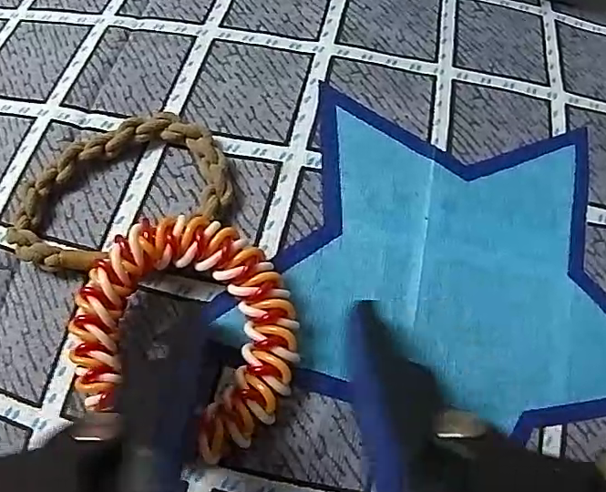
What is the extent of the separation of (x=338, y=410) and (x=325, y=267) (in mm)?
36

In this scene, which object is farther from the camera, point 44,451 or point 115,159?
point 115,159

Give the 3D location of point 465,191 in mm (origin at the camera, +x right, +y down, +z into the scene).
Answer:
(45, -14, 149)

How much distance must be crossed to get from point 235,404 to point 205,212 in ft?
0.159

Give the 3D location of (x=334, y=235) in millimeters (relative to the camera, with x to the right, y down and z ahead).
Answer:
(8, -3, 142)

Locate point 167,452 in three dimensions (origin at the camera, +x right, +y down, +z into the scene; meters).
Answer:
(-0.020, 0.031, 0.079)

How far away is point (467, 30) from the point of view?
0.177 m

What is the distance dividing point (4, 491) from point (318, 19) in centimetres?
16.4

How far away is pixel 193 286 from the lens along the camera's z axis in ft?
0.443

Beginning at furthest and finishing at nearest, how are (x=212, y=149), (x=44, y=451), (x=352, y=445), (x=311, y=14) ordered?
(x=311, y=14)
(x=212, y=149)
(x=352, y=445)
(x=44, y=451)

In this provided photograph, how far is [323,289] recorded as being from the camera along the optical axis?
0.136m

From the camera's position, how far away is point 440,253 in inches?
5.55

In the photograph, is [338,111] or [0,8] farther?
[0,8]

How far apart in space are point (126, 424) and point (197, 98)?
0.106 metres

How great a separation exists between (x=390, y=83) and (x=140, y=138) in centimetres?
7.6

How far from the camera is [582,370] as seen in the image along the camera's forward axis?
128mm

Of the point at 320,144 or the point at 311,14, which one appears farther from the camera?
the point at 311,14

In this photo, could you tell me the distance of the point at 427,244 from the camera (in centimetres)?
14.2

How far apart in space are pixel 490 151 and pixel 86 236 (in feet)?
0.378

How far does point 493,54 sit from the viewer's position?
173 millimetres

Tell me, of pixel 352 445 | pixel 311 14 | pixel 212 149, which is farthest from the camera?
pixel 311 14

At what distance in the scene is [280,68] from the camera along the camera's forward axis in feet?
0.547

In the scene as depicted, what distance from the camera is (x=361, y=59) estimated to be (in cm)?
16.8
